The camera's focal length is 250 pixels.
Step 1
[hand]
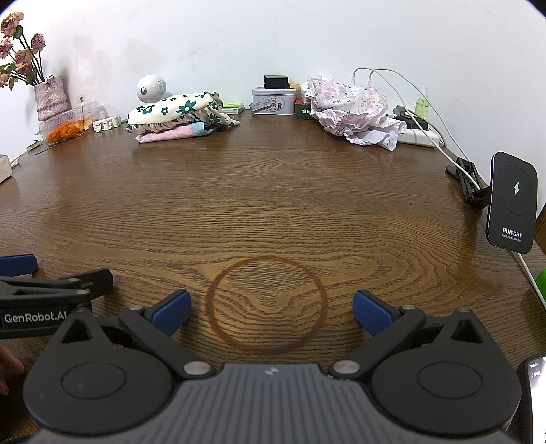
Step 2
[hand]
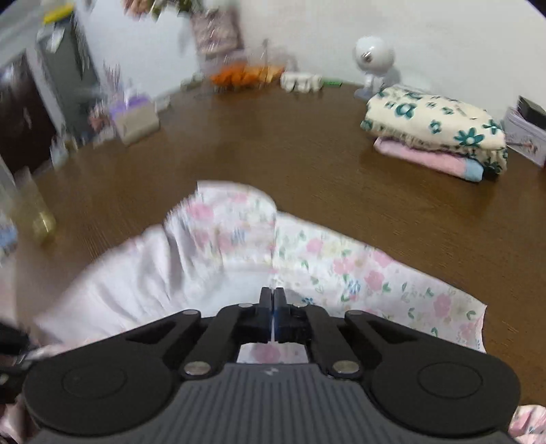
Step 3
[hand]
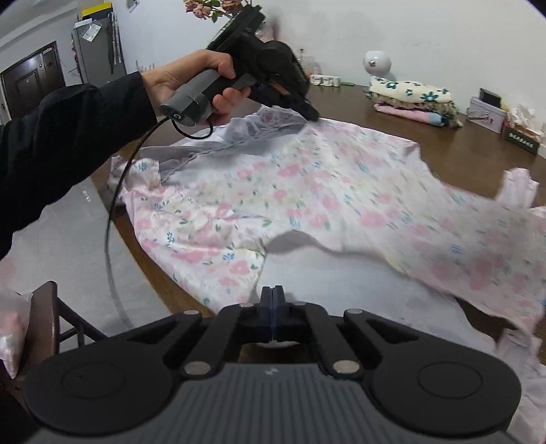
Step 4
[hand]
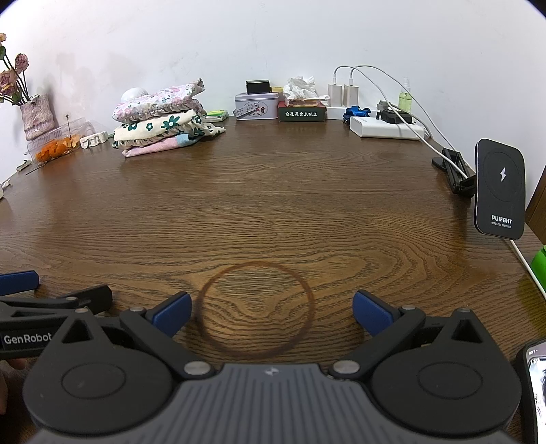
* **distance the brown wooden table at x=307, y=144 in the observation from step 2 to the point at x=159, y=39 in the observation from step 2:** 1.184 meters
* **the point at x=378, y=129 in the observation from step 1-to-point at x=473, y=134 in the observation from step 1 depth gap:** 0.154 meters
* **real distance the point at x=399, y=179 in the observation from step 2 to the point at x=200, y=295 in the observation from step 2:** 0.244 meters
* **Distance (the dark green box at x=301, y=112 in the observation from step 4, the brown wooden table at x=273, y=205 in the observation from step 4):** 0.371 meters
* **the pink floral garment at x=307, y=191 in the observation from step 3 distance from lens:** 0.257 meters
